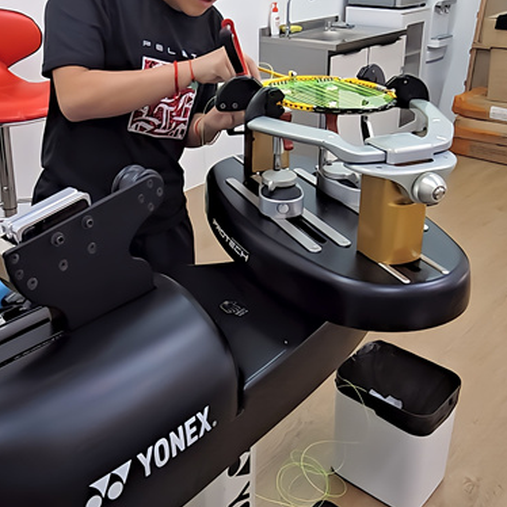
Question: Identify whichever of the brass cylinder seen at <389, 222> and the black trash bin seen at <393, 423> lies farther from the camera.
Answer: The black trash bin is the farther one.

Question: Any idea how far the brass cylinder seen at <389, 222> is from the point at <479, 206> in m?
Answer: Looks like 2.28 m.

Question: Is the camera closer to the point at <202, 129> than to the point at <475, 370>?
Answer: Yes.

Question: What is the depth value of the point at <479, 206> in m?
Answer: Around 3.64 m.

Question: Can you tell how far the point at <324, 191> is from the camera in m?
Answer: The point at <324, 191> sits about 1.66 m away.

Question: Using depth, how far is the black trash bin seen at <393, 423> from the point at <202, 129> in m?
Answer: 0.70 m

